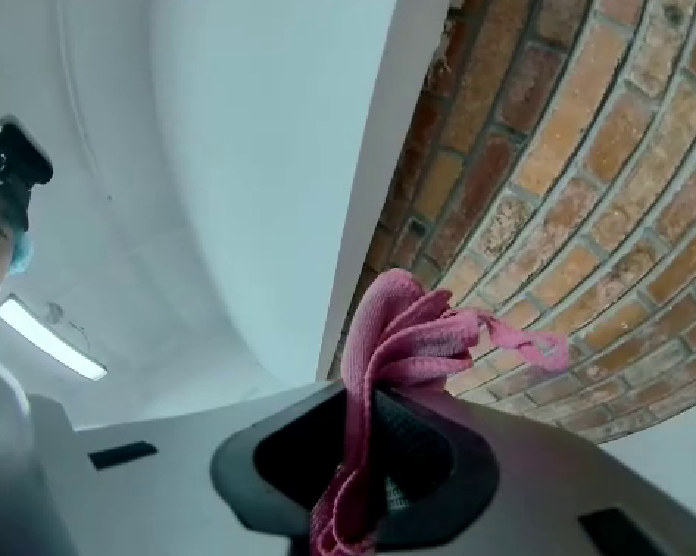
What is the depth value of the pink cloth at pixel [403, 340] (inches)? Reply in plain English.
Seen from the camera, the pink cloth at pixel [403, 340] lies at a depth of 4.0 inches.
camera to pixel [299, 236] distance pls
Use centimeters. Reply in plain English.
Pixel [299, 236] lies at roughly 39.6 centimeters from the camera.
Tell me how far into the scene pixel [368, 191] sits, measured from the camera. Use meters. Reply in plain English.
The camera sees pixel [368, 191] at a depth of 0.290 meters.
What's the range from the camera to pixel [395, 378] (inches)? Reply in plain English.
The z-distance from the camera to pixel [395, 378] is 4.0 inches.
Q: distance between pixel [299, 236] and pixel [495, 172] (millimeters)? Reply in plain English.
From pixel [299, 236] to pixel [495, 172] it is 329 millimeters.
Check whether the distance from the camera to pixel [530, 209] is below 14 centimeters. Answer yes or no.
no
